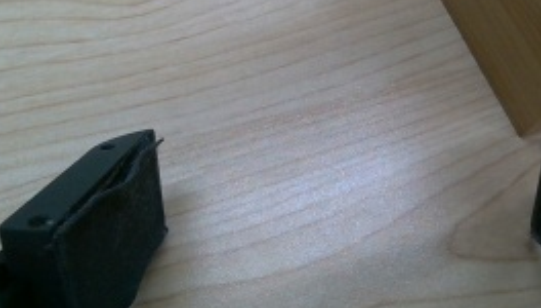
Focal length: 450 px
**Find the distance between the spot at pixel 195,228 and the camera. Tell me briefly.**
Estimated at 0.102 m.

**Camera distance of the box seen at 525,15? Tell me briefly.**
It's about 0.098 m away.

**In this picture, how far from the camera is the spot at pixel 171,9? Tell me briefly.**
Somewhere near 0.130 m.

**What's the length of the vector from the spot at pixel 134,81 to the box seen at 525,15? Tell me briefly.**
Just about 0.098 m.

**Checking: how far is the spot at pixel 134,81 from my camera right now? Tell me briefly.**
Around 0.120 m.

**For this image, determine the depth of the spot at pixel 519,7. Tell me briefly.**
0.099 m, roughly.

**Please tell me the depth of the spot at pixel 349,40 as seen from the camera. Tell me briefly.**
Its depth is about 0.124 m.

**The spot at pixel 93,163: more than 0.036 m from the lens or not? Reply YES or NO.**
YES

